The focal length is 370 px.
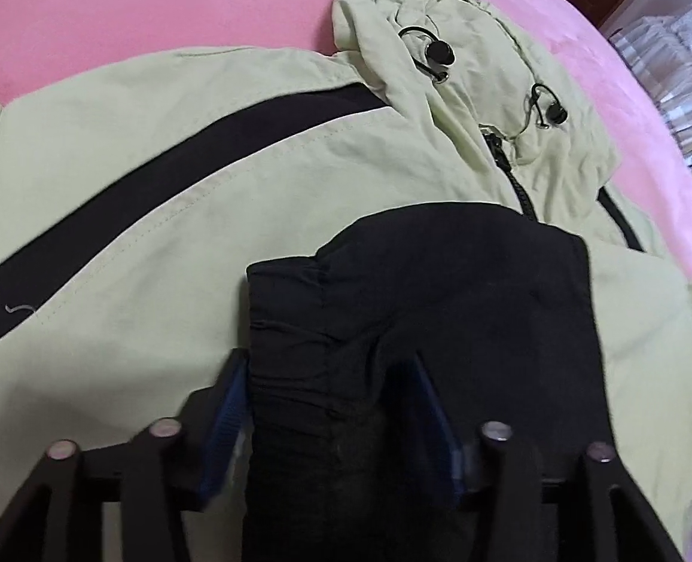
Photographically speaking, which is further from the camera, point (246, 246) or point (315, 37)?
point (315, 37)

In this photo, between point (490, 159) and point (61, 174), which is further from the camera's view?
point (490, 159)

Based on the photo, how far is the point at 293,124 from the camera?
0.14 meters

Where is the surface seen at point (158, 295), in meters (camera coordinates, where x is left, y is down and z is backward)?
(0.058, 0.005, -0.104)

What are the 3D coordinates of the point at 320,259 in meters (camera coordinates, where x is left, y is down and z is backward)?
(0.009, -0.007, -0.127)

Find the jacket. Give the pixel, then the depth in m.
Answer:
[161,232], 0.111 m

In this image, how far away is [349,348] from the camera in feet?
0.39

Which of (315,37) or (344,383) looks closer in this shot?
(344,383)

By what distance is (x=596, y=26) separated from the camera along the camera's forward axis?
174.2cm

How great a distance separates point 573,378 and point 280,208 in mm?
153

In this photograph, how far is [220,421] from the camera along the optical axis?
0.08 metres

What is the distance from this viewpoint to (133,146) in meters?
0.12

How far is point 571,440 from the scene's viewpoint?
0.451 feet

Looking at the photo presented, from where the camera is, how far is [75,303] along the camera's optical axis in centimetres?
9.3

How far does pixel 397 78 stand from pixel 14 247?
0.19m

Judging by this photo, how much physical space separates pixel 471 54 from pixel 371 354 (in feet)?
0.71

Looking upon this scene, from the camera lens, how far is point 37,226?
0.10 meters

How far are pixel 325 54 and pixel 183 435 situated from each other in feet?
0.70
